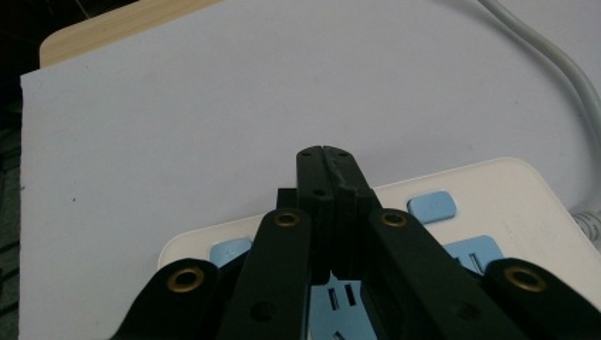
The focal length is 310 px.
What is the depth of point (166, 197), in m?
0.178
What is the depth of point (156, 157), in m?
0.194
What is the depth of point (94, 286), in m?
0.156
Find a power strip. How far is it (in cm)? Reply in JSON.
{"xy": [496, 191], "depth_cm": 12.6}
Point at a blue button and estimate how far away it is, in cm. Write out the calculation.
Location: (433, 206)
Opposite edges: (428, 192), (434, 221)
Size in the image = sqrt((434 - 428)^2 + (221 - 192)^2) = 30 px
Real size ≈ 1.2 cm
Depth = focal length * real size / size in the image = 310 * 1.2 / 30 = 12.4 cm
